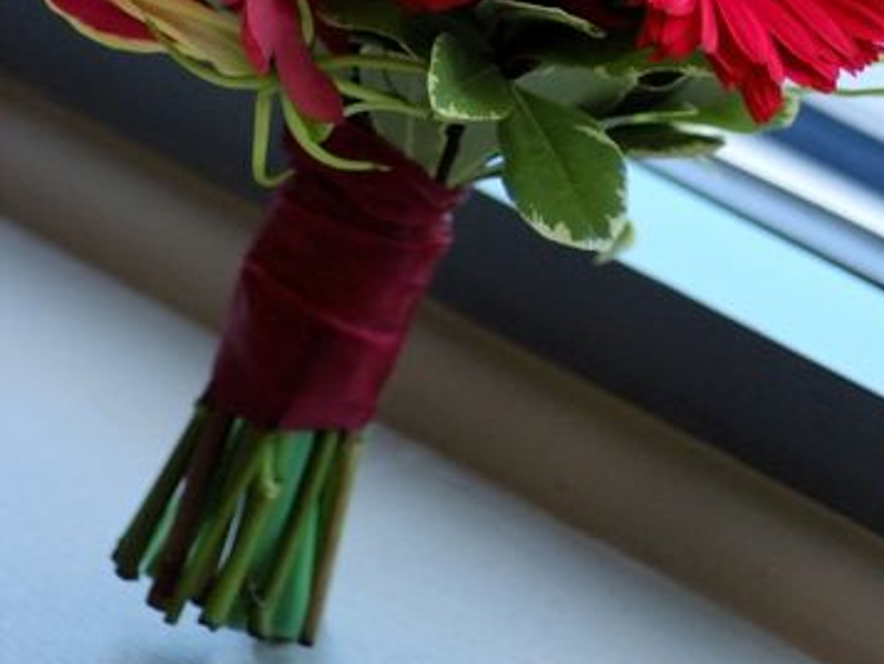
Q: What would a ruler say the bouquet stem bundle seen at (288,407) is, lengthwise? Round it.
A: roughly 13 cm
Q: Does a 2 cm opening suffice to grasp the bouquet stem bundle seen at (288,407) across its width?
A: no
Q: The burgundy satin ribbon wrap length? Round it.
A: roughly 8 cm
